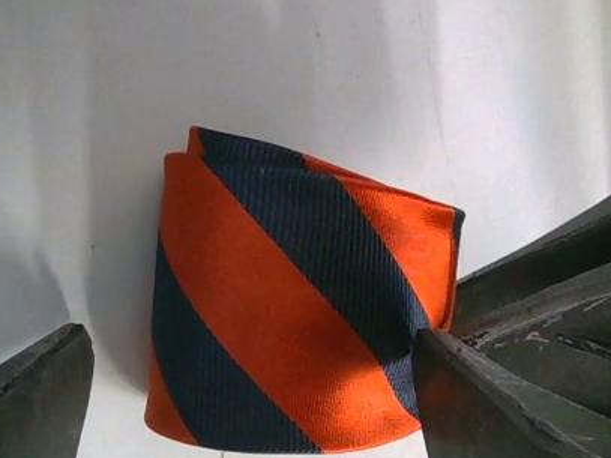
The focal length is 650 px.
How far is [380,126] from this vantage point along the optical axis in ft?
0.821

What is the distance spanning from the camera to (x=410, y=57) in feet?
0.870

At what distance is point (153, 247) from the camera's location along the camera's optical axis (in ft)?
0.565

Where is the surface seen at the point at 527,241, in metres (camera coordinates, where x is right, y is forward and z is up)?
(0.115, 0.346, -0.007)

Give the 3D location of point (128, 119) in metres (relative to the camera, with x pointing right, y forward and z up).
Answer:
(-0.047, 0.167, 0.029)

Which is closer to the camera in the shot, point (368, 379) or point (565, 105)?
point (368, 379)

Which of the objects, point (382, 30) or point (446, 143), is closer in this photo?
point (382, 30)

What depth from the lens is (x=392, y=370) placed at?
148 mm

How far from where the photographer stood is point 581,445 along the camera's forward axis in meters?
0.082

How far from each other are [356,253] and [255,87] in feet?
0.261

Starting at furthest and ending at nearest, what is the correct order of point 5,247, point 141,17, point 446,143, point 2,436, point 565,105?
1. point 565,105
2. point 446,143
3. point 141,17
4. point 5,247
5. point 2,436

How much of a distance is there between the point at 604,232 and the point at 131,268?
0.125m

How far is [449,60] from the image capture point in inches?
11.32

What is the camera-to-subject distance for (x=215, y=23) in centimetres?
19.0

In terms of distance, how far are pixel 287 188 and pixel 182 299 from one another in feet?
0.113

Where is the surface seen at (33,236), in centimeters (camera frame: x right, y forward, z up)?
(-6.4, 14.7, -0.2)

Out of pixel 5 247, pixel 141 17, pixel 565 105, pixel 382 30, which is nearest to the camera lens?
pixel 5 247

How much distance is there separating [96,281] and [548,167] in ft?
0.925

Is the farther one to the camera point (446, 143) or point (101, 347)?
point (446, 143)

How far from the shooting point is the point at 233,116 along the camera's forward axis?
7.65 inches

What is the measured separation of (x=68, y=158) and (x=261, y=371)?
70 millimetres

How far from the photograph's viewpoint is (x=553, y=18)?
37.0cm

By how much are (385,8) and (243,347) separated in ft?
0.530
